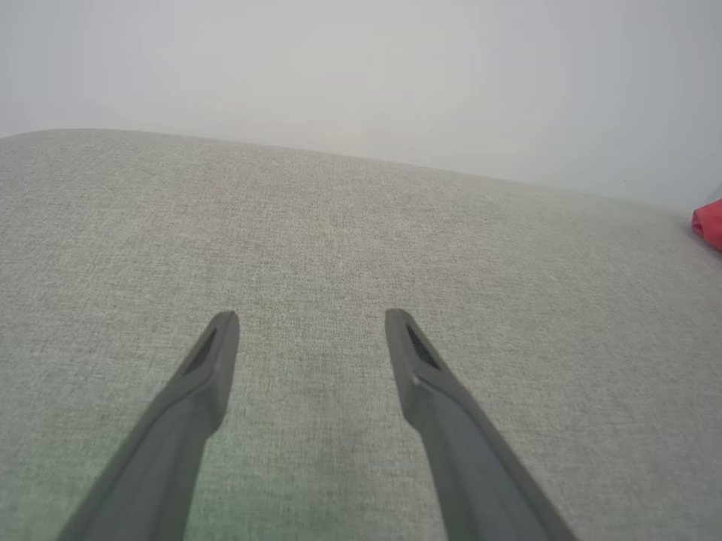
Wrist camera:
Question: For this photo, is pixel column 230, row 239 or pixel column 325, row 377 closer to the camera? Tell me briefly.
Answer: Pixel column 325, row 377, by the look of it.

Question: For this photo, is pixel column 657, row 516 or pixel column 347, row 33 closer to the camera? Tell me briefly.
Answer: Pixel column 657, row 516, by the look of it.

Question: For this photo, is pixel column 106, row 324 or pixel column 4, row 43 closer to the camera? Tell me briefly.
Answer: Pixel column 106, row 324, by the look of it.

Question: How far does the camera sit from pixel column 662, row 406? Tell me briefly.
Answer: Its depth is about 7.1 in.

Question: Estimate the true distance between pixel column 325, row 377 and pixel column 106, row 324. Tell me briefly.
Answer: About 4.0 in.

